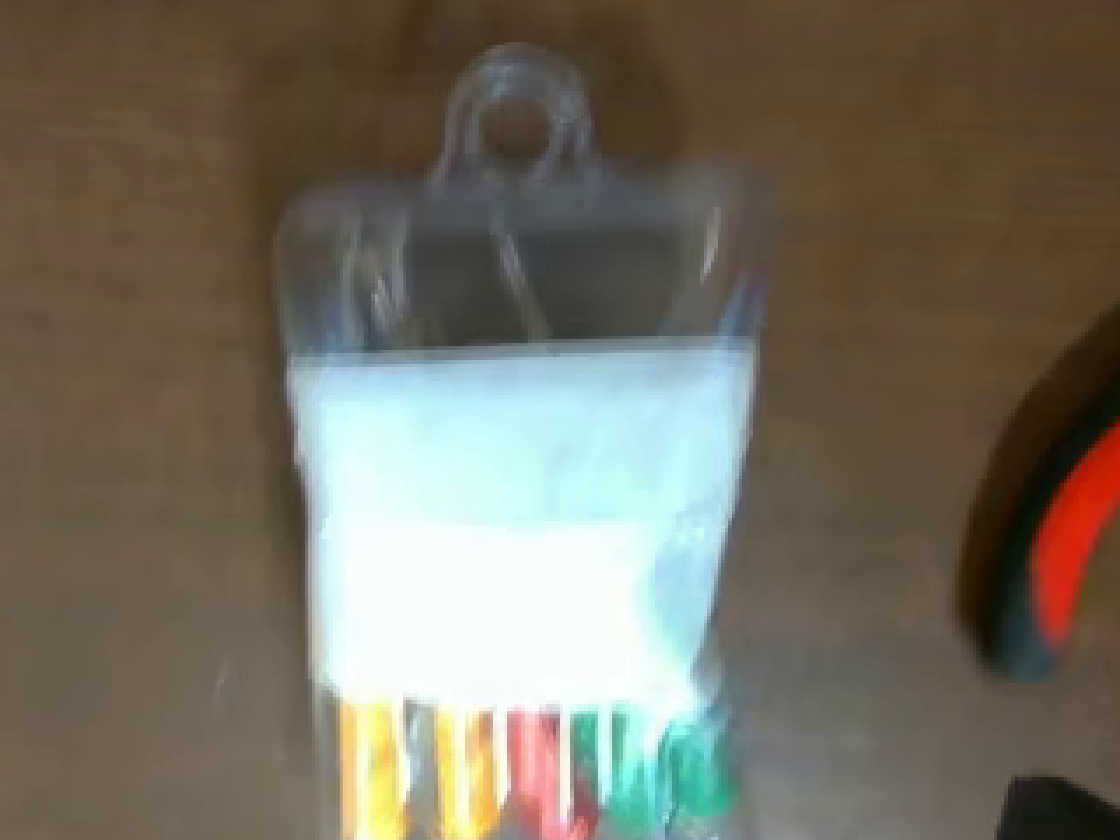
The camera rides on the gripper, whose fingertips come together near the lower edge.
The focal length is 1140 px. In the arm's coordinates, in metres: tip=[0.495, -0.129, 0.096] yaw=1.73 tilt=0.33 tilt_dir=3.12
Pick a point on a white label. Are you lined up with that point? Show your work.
White label: pixel (523, 544)
Where the gripper would land: (405, 608)
Gap right in the picture: about 0.017 m
Gap up in the picture: about 0.010 m
Picture right, in the arm's axes = (cos(yaw), sin(yaw)) = (cos(1.73), sin(1.73)) = (-0.159, 0.987)
Picture up, in the arm's axes = (-sin(yaw), cos(yaw)) = (-0.987, -0.159)
Move = gap right * picture right + gap up * picture up = 0.017 * (-0.159, 0.987) + 0.010 * (-0.987, -0.159) = (-0.013, 0.015) m
Goal = tip + move = (0.495, -0.129) + (-0.013, 0.015) = (0.482, -0.114) m
Distance to move = sqrt((-0.013)^2 + 0.015^2) = 0.01985 m
Lined up (within 0.02 m)? 0.01985 < 0.02, so yes
